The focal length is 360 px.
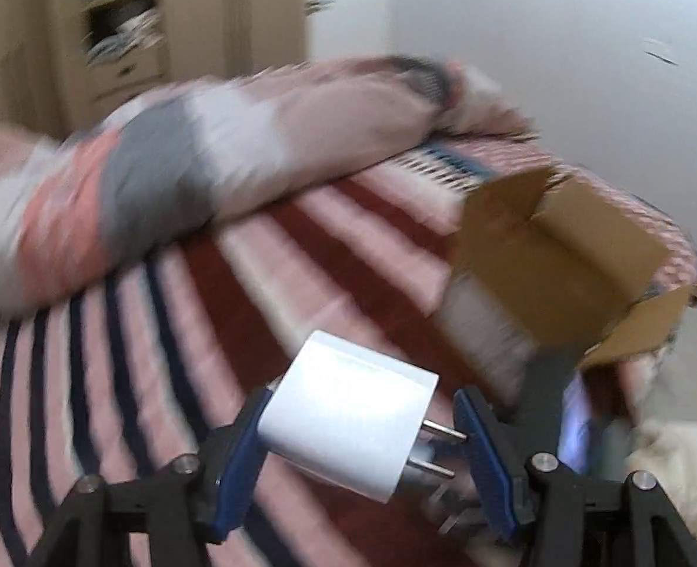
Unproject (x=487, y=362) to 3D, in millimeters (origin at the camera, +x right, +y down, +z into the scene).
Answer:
(133, 75, 322)

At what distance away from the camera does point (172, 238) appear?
53.9 cm

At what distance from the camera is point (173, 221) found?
506 mm

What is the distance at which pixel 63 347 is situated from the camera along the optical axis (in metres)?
0.374

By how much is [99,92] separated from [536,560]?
7.210 ft

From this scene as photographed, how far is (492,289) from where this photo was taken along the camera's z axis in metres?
0.278

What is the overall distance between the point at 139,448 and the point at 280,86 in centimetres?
85.7

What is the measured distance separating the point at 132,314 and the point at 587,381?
575 mm

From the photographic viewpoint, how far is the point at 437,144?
84.1cm

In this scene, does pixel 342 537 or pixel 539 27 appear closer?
pixel 342 537

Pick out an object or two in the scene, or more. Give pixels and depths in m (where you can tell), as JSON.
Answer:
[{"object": "open cardboard box", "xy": [560, 264]}, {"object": "white plug charger", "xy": [346, 423], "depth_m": 0.100}]

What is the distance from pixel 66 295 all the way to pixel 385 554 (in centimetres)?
56.3

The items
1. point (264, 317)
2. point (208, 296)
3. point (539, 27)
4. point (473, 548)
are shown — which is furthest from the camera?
point (539, 27)

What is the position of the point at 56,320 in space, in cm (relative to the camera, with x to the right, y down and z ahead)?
(-44.6, 4.9, 41.4)

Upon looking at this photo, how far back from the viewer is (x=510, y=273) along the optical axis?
0.817 ft

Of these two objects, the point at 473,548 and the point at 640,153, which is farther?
the point at 640,153

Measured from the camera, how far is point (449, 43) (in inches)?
84.39

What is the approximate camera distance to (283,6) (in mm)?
1629
